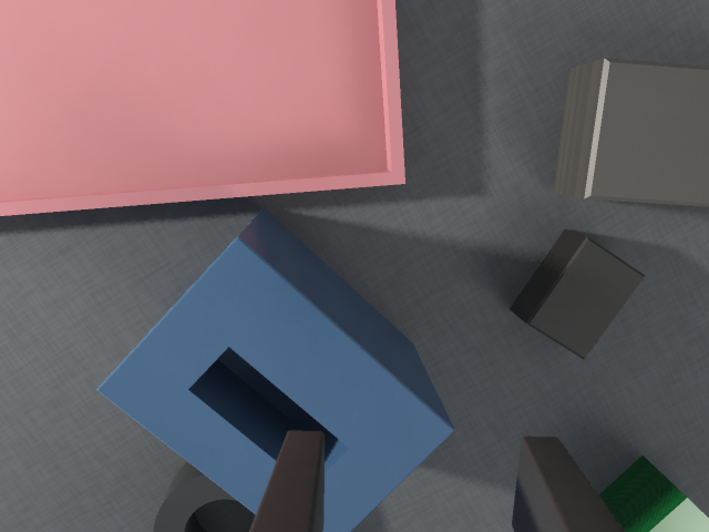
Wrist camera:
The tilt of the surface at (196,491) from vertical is 90 degrees.
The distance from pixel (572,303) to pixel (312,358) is 109mm.
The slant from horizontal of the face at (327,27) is 0 degrees.
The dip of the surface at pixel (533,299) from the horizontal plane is 90 degrees.
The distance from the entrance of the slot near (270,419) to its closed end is 30mm.
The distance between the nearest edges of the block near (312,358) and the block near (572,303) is 41mm.
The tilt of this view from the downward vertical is 12 degrees.
